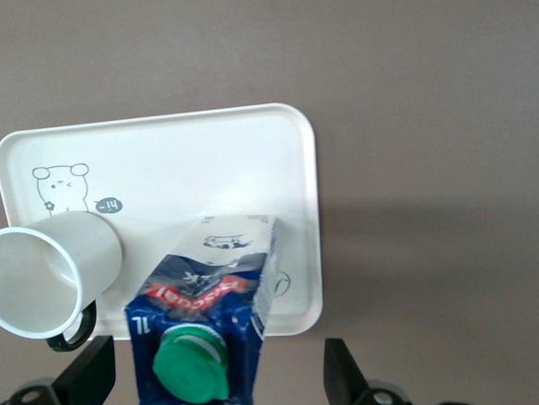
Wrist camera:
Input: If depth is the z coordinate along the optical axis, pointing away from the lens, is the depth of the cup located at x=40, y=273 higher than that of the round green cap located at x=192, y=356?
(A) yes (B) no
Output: A
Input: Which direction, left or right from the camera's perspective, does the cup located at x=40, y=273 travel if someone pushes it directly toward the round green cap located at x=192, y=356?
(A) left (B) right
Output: B
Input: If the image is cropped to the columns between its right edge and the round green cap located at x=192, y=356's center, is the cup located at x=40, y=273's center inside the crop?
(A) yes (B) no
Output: B
